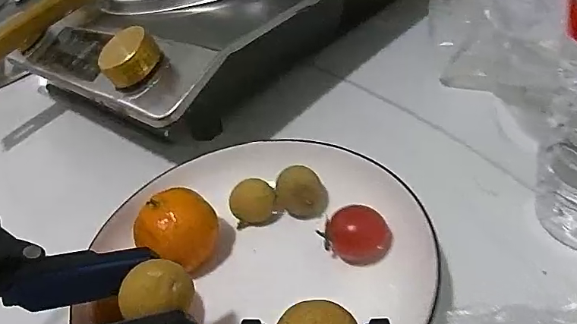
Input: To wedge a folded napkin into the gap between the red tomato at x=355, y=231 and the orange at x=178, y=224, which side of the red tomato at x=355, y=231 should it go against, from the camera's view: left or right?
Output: left
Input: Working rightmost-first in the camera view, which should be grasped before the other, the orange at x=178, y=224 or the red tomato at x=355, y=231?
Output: the red tomato
